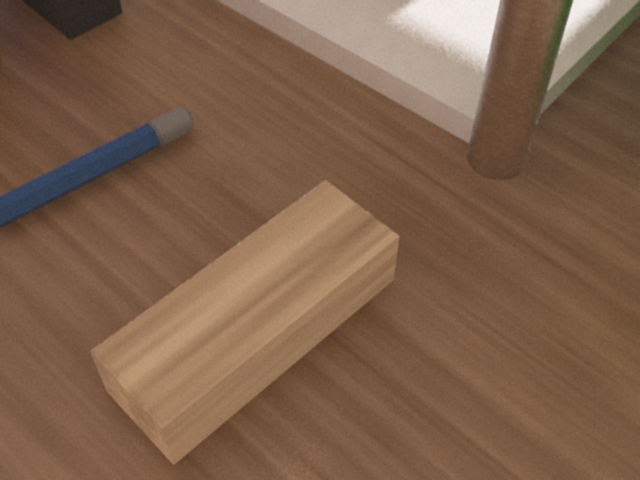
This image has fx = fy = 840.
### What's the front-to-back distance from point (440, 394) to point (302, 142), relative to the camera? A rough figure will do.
Roughly 54 mm

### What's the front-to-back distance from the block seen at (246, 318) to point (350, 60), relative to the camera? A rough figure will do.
Roughly 81 mm

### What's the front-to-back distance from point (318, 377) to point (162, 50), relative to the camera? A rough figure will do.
Roughly 79 mm

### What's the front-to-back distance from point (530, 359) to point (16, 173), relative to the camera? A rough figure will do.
Roughly 39 mm

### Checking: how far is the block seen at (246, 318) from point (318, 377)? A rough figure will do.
Roughly 28 mm

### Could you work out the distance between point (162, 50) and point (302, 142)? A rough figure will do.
Roughly 67 mm

